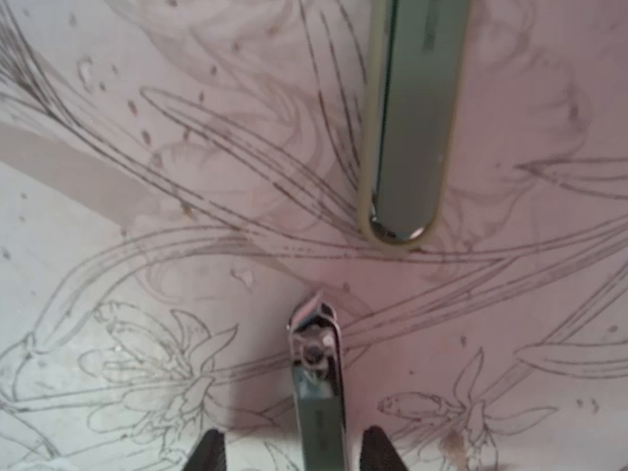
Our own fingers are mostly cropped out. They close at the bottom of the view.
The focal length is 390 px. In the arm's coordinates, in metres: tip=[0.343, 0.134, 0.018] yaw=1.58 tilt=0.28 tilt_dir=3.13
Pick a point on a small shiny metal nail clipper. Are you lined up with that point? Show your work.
Small shiny metal nail clipper: at (320, 413)
Spot straight below the gripper: (295, 452)
Error right in the image ≈ 0.006 m
Error up in the image ≈ 0.011 m
Image right, in the arm's axes = (cos(yaw), sin(yaw)) = (cos(1.58), sin(1.58)) = (-0.009, 1.000)
Image up, in the arm's axes = (-sin(yaw), cos(yaw)) = (-1.000, -0.009)
Move = error right × image right + error up × image up = 0.006 × (-0.009, 1.000) + 0.011 × (-1.000, -0.009) = (-0.011, 0.006) m
New position = tip + move = (0.343, 0.134) + (-0.011, 0.006) = (0.332, 0.140) m
Length of the move = √((-0.011)² + 0.006²) = 0.013 m
Lined up (within 0.02 m)? 0.013 < 0.02, so yes
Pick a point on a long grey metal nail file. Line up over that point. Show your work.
Long grey metal nail file: at (412, 74)
Spot straight below the gripper: (295, 452)
Error right in the image ≈ 0.023 m
Error up in the image ≈ 0.082 m
Image right, in the arm's axes = (cos(yaw), sin(yaw)) = (cos(1.58), sin(1.58)) = (-0.009, 1.000)
Image up, in the arm's axes = (-sin(yaw), cos(yaw)) = (-1.000, -0.009)
Move = error right × image right + error up × image up = 0.023 × (-0.009, 1.000) + 0.082 × (-1.000, -0.009) = (-0.082, 0.022) m
New position = tip + move = (0.343, 0.134) + (-0.082, 0.022) = (0.261, 0.156) m
Length of the move = √((-0.082)² + 0.022²) = 0.085 m
Lined up to begin with (within 0.02 m)? 0.085 ≥ 0.02, so no
